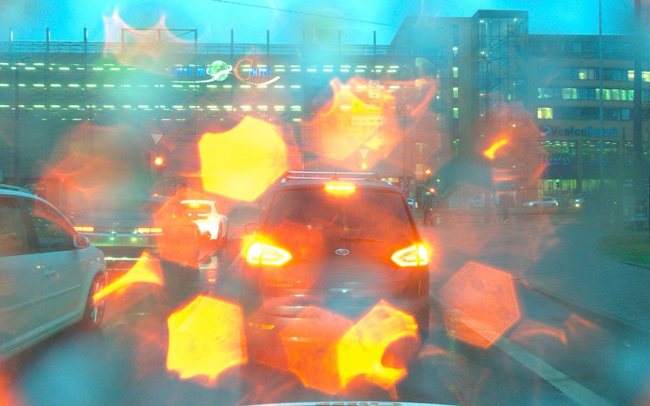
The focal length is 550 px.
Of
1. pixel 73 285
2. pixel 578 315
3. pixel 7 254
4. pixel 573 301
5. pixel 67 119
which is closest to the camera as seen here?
pixel 7 254

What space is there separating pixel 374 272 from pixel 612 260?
9.14 metres

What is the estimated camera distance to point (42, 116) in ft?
261

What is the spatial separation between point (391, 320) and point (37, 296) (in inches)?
124

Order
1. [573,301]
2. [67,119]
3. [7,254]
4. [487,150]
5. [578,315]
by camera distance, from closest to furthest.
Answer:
[7,254] < [578,315] < [573,301] < [487,150] < [67,119]

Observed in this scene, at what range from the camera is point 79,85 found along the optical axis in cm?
7972

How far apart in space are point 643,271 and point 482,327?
5.06 meters

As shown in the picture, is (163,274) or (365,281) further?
(163,274)

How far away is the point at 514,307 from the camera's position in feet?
26.3

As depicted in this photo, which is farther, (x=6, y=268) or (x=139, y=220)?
(x=139, y=220)

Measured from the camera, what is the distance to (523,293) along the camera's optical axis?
906 centimetres

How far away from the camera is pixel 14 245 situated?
4.54 metres

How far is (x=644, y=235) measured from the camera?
17.6m

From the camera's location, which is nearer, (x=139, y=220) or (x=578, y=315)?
(x=578, y=315)

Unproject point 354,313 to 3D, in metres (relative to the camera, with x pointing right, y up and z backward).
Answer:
(0.21, -0.92, -4.64)

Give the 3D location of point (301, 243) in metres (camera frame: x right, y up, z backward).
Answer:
(-0.25, -0.36, -4.73)

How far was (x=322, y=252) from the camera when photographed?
4713mm

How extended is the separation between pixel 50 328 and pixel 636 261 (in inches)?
428

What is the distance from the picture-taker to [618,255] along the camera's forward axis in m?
12.6

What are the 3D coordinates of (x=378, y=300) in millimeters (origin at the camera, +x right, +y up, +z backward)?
(407, -815, -4638)

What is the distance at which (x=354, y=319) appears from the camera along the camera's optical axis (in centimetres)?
464

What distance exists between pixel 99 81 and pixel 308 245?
3298 inches

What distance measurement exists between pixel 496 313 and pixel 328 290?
4.01m
